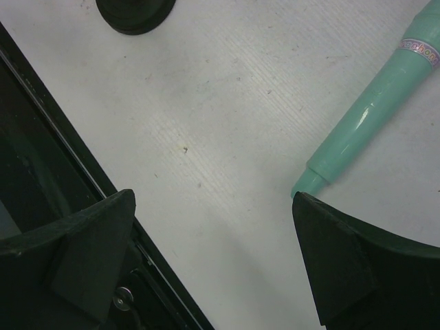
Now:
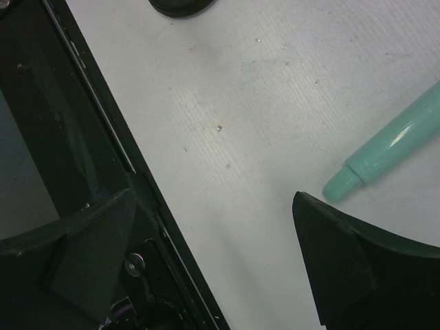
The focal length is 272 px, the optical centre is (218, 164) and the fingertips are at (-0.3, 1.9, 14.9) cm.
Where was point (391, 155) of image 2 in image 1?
[346, 150]
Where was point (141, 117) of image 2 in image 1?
[109, 151]
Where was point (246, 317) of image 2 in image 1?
out of view
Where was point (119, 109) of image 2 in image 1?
[86, 146]
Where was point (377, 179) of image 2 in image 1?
[338, 175]
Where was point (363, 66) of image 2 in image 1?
[308, 71]
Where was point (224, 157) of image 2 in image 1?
[194, 177]
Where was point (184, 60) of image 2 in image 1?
[142, 89]
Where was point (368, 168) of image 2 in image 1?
[328, 166]
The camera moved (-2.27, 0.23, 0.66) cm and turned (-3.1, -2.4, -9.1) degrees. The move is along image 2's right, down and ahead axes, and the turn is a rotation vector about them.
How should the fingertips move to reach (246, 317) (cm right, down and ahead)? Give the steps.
Same point in image 1: out of view, so can't triangulate
Depth by eye ≈ 30.9 cm
Right of the camera ≈ 3.2 cm
Down from the camera ≈ 17.6 cm
Offset = (right, down, depth) - fingertips = (3.2, 17.6, 30.9) - (-0.3, 1.9, 14.9) = (3.5, 15.7, 16.0) cm
Would closing now pinch that exact spot? no
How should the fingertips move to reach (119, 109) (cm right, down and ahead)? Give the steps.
Same point in image 1: (86, 146)
Lens distortion: small, but the point shifts too little to triangulate reliably
Depth by eye ≈ 35.7 cm
Right of the camera = (x - centre x) · depth / focal length = (119 - 218) · 35.7 / 272 = -13.0 cm
Down from the camera = (y - centre y) · depth / focal length = (109 - 164) · 35.7 / 272 = -7.2 cm
Offset = (right, down, depth) - fingertips = (-13.0, -7.2, 35.7) - (-0.3, 1.9, 14.9) = (-12.7, -9.1, 20.8) cm
Would closing now pinch that exact spot? no
